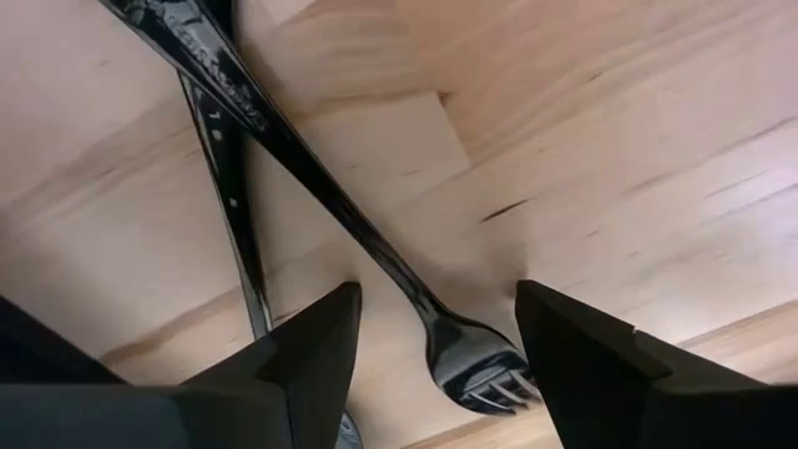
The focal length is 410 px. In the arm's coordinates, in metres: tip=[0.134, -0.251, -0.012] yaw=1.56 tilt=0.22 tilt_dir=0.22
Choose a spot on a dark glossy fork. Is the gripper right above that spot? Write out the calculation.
Dark glossy fork: pixel (478, 366)
Where the gripper would land: (439, 297)
Offset right in the picture: about 0.012 m
Offset up in the picture: about -0.025 m
Picture right, in the arm's axes = (cos(yaw), sin(yaw)) = (cos(1.56), sin(1.56)) = (0.011, 1.000)
Picture up, in the arm's axes = (-sin(yaw), cos(yaw)) = (-1.000, 0.011)
Move = offset right * picture right + offset up * picture up = 0.012 * (0.011, 1.000) + (-0.025) * (-1.000, 0.011) = (0.025, 0.012) m
Goal = tip + move = (0.134, -0.251) + (0.025, 0.012) = (0.159, -0.239) m
Distance to move = sqrt(0.025^2 + 0.012^2) = 0.028 m
Lined up (within 0.02 m)? 0.028 >= 0.02, so no
